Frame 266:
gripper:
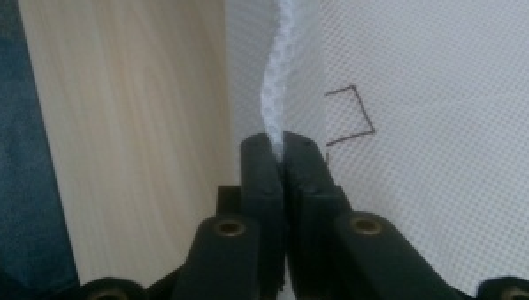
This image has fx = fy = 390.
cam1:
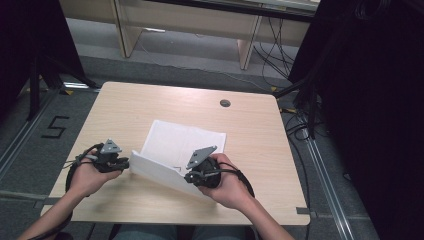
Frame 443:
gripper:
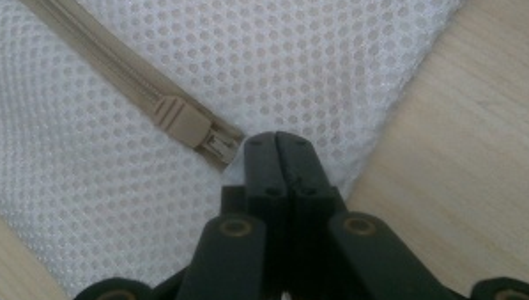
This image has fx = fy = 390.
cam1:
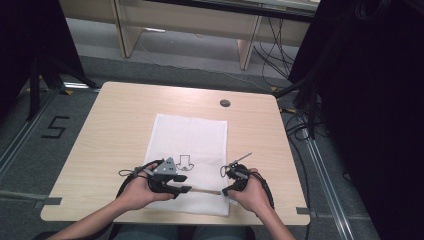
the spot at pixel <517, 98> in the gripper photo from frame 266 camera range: 25.3 cm
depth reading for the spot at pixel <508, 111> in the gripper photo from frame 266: 24.9 cm
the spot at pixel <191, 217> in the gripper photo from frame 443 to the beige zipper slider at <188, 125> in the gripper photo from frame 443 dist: 2.6 cm
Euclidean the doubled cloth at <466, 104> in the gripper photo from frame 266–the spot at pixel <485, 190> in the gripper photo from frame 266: 5.5 cm
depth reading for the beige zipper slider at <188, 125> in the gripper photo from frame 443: 11.0 cm
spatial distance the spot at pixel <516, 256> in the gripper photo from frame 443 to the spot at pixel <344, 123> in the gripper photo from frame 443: 5.5 cm
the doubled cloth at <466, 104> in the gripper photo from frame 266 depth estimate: 24.7 cm
